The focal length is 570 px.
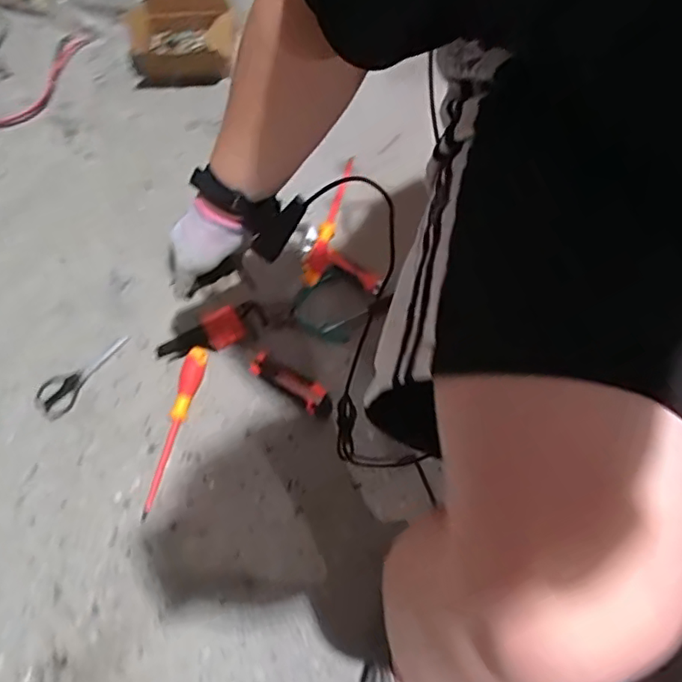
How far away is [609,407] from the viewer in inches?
11.44

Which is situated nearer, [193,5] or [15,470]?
[15,470]

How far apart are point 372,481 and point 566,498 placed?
1.803ft

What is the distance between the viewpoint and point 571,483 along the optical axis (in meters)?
0.278

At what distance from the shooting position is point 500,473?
289mm

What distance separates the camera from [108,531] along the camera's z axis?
0.790 metres

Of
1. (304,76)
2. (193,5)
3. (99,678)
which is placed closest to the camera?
(304,76)

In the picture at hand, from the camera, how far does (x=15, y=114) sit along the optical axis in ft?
3.352

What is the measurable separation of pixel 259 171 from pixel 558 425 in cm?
34.2

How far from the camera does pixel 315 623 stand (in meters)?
0.749

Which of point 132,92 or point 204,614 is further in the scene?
point 132,92

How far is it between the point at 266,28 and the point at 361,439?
1.852ft

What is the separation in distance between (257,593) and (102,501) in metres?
0.256

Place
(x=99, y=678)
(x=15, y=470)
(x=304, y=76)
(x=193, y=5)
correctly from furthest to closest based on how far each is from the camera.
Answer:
(x=193, y=5)
(x=15, y=470)
(x=99, y=678)
(x=304, y=76)

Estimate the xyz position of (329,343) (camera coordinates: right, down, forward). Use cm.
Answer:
(-1.8, 0.4, 87.2)

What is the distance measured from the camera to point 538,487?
0.281 meters

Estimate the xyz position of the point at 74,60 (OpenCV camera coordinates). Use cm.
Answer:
(-49.0, -51.6, 105.2)

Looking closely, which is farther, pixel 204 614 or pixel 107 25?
pixel 107 25

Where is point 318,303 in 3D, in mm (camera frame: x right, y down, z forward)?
(-35, -58, 895)

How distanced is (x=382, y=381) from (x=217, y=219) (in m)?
0.253

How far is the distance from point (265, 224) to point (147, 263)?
0.430m

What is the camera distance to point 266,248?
584 mm

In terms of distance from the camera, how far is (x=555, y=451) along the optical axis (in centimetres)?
28.5
